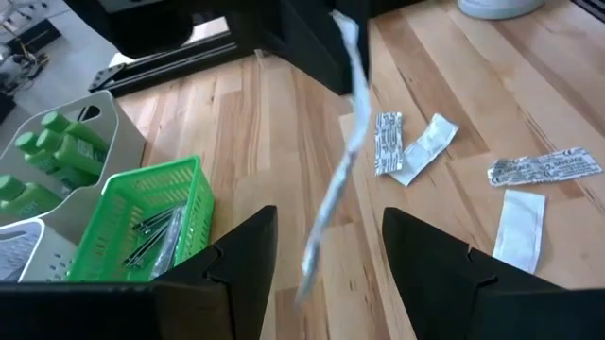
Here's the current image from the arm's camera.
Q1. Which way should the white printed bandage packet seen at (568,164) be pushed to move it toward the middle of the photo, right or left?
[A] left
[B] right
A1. [A] left

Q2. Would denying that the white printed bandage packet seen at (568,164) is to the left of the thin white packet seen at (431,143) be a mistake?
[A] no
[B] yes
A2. [A] no

